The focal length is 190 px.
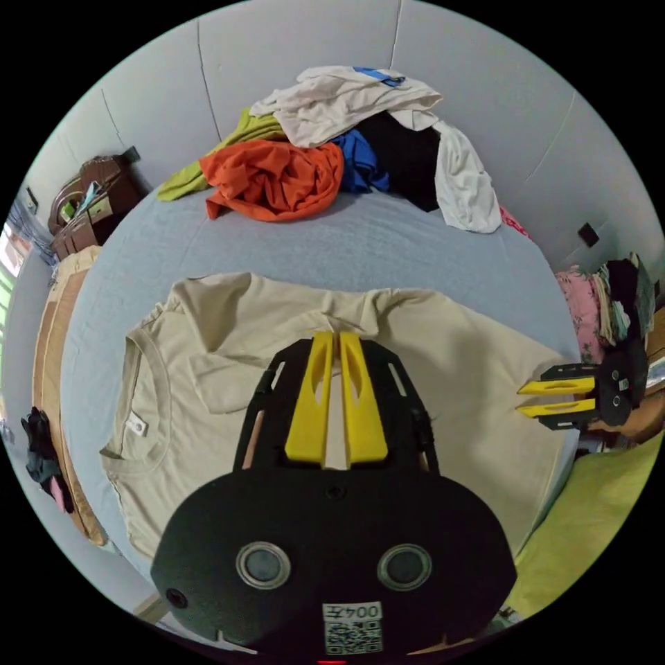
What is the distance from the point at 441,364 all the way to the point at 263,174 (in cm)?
40.7

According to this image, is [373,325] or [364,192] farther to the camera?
[364,192]

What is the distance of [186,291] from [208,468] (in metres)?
0.25

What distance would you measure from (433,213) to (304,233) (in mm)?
278

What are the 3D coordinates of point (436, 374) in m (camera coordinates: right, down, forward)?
(0.135, 0.047, 0.237)

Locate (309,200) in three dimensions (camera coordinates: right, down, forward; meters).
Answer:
(-0.044, -0.238, 0.284)

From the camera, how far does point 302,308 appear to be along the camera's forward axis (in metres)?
0.25

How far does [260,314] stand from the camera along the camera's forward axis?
0.24 m

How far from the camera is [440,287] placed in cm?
27.6

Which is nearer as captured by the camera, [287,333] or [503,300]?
[287,333]

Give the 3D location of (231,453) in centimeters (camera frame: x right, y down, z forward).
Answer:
(-12.7, 13.9, 19.5)

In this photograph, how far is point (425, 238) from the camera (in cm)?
30.6

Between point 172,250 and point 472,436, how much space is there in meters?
0.60

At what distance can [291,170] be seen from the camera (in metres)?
0.25

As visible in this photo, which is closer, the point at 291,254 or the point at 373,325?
the point at 373,325

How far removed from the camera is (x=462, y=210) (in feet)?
1.01

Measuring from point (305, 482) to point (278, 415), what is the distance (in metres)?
0.03

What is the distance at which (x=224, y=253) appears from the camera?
0.915 ft

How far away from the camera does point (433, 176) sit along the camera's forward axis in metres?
0.29

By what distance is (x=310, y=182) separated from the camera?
265 millimetres

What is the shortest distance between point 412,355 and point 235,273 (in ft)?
0.90
